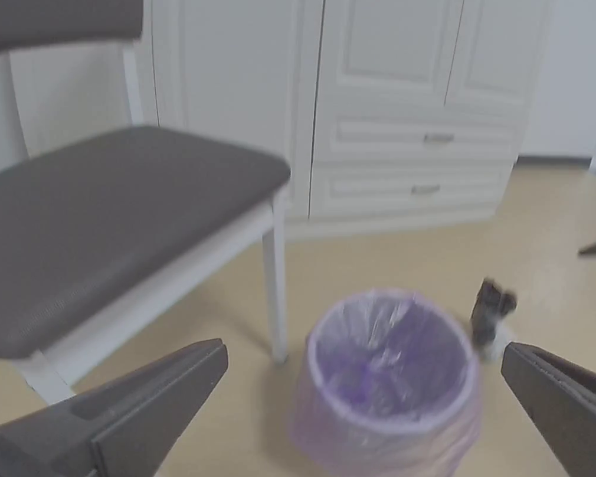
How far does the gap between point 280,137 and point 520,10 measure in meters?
0.851

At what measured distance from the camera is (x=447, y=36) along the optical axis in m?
0.663

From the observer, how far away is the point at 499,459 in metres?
0.426

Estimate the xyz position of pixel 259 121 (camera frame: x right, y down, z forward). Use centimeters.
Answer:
(-10.4, -29.5, 75.2)

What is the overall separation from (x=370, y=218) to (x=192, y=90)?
0.658 m

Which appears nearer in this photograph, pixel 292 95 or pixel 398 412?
pixel 398 412

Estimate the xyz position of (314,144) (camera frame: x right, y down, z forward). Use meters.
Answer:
(0.040, -0.255, 0.811)

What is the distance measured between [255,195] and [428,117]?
2.293ft

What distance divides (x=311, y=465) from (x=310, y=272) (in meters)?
0.505

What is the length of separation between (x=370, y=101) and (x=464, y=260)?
591 millimetres

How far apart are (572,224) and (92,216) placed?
1.674m

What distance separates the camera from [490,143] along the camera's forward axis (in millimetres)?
885

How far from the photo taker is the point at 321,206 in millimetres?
935

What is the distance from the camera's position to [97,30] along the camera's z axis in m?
0.399

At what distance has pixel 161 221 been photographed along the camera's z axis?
27.8 centimetres

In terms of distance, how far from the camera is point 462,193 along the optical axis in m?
0.996

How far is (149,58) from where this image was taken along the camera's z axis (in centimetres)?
61.9

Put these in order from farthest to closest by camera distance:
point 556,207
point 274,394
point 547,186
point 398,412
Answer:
point 547,186, point 556,207, point 274,394, point 398,412

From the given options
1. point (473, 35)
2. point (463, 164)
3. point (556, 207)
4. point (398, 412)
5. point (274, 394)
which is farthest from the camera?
point (556, 207)

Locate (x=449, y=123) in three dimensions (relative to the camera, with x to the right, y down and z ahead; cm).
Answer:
(46.4, -35.3, 82.2)

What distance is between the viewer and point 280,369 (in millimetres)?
631

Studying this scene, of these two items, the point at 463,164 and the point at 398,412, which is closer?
the point at 398,412

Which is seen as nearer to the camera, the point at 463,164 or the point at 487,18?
the point at 487,18
